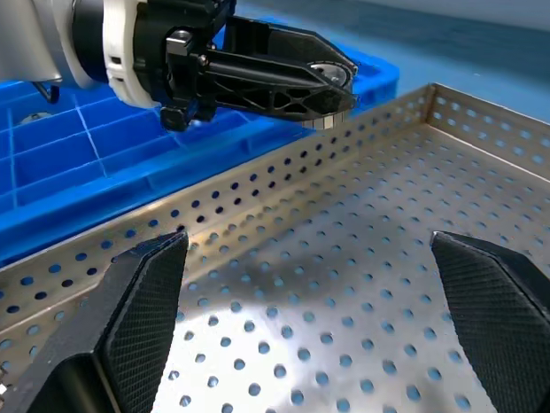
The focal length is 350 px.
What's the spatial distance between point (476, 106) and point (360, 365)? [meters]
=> Looks like 0.233 m.
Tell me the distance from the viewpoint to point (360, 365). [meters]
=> Approximately 0.172 m.
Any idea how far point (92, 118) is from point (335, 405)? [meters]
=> My estimate is 0.306 m.
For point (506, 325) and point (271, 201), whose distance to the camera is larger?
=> That's point (271, 201).
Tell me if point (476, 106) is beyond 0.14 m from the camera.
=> Yep
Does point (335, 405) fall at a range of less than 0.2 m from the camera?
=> Yep
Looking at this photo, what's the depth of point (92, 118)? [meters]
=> 0.318 m, roughly.
